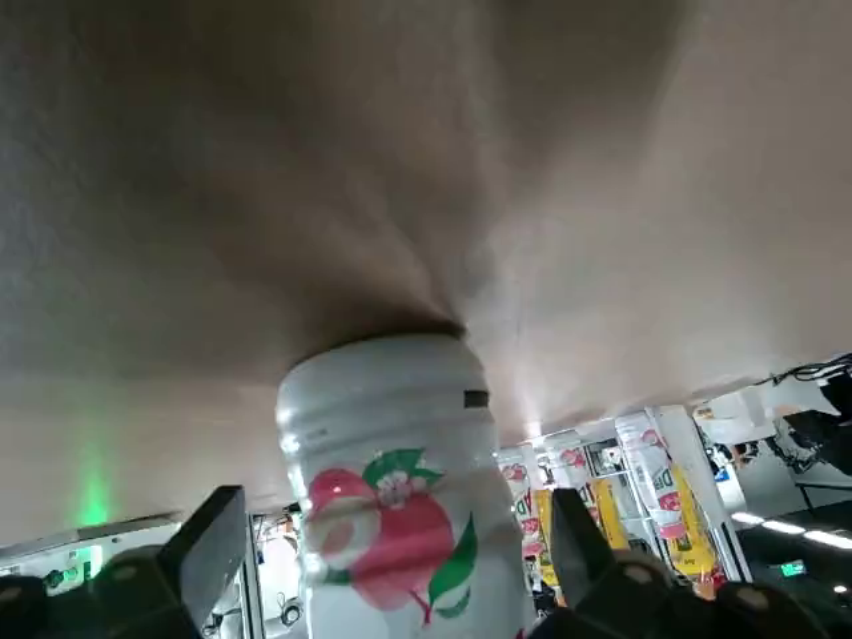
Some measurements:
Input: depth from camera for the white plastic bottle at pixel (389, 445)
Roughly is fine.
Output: 13 centimetres.
